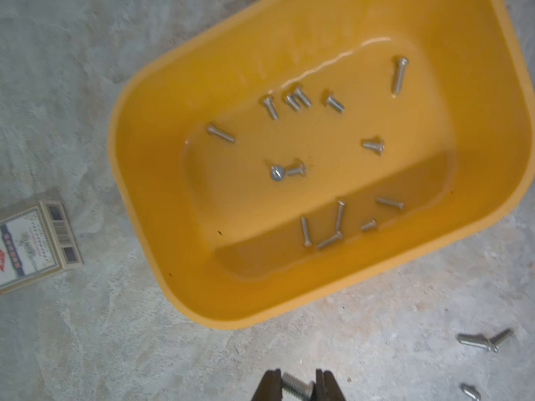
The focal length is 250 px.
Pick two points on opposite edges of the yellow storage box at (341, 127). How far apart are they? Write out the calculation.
Real size ≈ 24.0 cm
Edge pixels: (129, 215), (522, 53)
Size in pixels = sqrt((522 - 129)^2 + (215 - 53)^2) = 425 px
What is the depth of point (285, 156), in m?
0.21
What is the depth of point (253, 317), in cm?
15.5
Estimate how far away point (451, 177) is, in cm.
19.9
